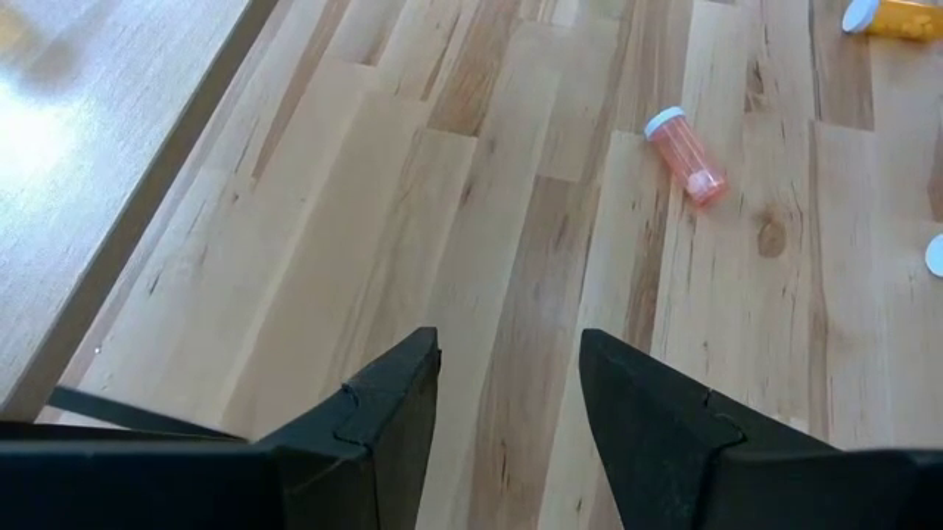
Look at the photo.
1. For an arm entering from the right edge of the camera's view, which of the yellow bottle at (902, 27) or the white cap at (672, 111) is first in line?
The yellow bottle
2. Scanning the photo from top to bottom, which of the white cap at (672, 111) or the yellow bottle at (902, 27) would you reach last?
The white cap
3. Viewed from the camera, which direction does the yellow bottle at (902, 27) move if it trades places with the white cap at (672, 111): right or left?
Left
